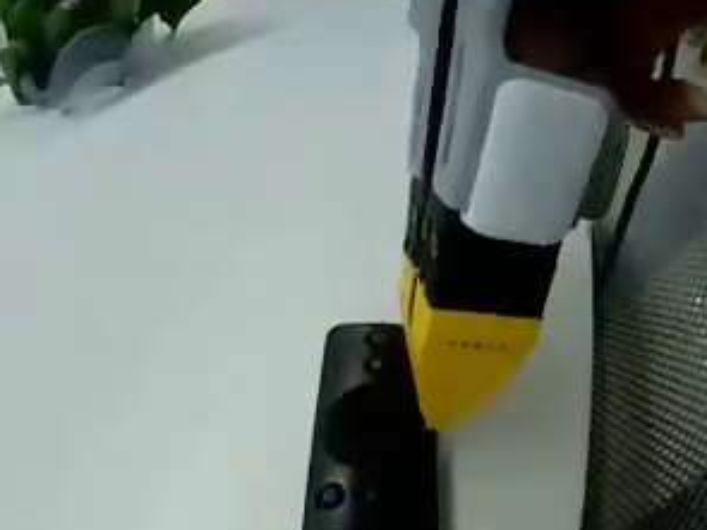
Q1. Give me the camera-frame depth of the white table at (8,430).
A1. 16.6 cm

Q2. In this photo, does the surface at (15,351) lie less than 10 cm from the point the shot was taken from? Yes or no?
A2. No

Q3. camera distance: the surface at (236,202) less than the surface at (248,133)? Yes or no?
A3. Yes

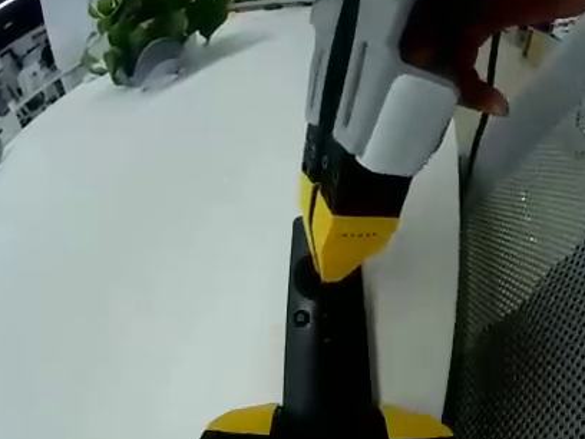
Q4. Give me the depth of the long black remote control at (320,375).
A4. 10.6 cm

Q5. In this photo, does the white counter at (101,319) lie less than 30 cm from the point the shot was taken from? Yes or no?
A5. Yes

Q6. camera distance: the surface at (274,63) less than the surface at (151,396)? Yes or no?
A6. No

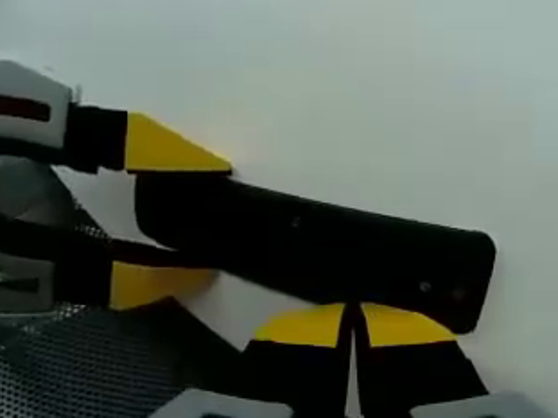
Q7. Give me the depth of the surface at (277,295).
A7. 15.7 cm

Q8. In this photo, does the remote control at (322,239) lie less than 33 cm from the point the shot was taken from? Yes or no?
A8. Yes

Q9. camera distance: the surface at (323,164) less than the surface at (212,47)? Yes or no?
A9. Yes

